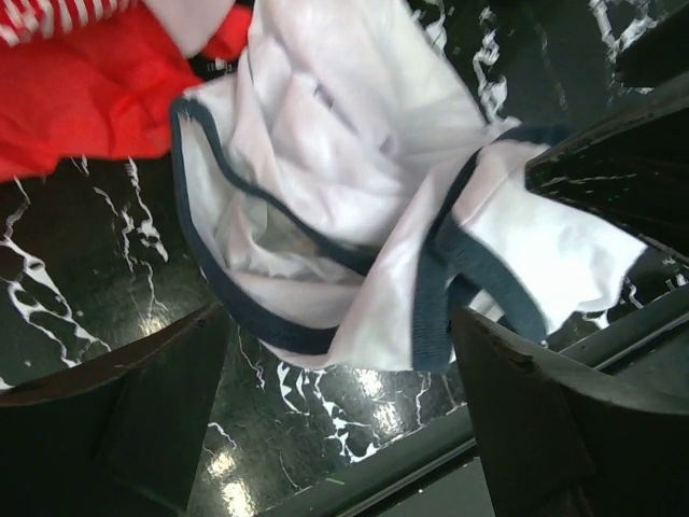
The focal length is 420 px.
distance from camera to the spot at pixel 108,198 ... 25 cm.
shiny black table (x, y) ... 312,431
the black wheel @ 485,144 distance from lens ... Not in this picture.
